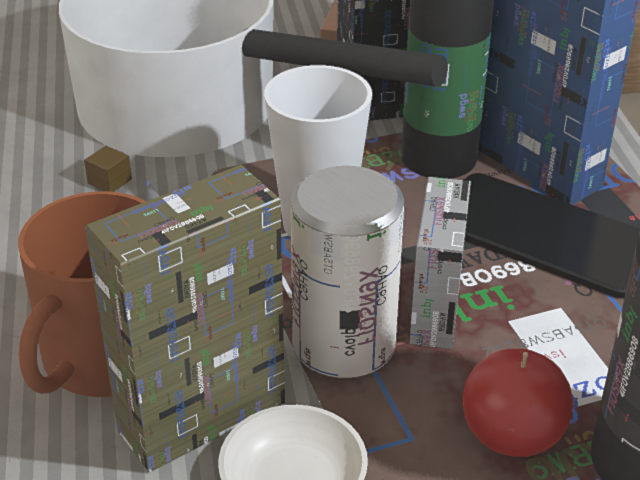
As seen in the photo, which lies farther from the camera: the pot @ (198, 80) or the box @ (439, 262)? The pot.
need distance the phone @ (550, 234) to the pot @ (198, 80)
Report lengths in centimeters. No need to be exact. 29 centimeters.
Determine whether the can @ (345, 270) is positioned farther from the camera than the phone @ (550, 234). No.
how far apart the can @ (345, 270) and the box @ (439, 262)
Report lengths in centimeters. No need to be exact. 7 centimeters.
